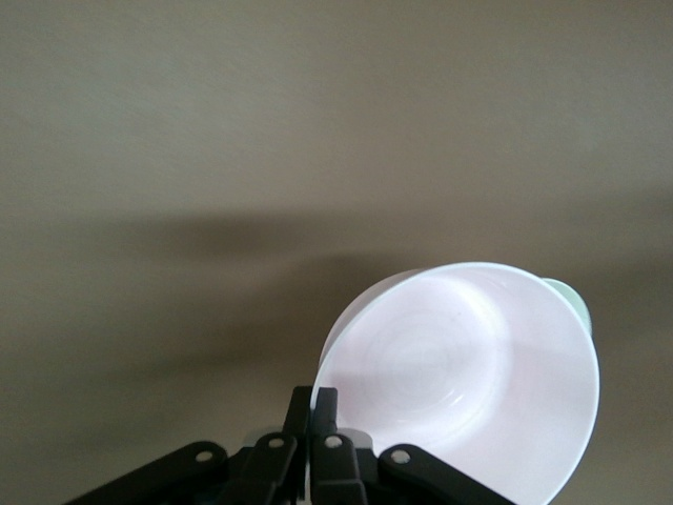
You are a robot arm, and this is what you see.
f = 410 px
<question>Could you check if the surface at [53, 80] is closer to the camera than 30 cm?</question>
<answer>yes</answer>
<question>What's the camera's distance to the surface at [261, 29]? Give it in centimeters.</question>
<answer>I'd estimate 25.0 cm.</answer>
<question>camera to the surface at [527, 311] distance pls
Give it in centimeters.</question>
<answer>Roughly 17.4 cm.</answer>
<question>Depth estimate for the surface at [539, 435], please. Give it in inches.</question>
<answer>It's about 7.0 in away.</answer>
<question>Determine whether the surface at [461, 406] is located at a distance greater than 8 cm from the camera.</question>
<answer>yes</answer>
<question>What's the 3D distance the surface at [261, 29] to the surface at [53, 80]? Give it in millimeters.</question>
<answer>roughly 122 mm</answer>
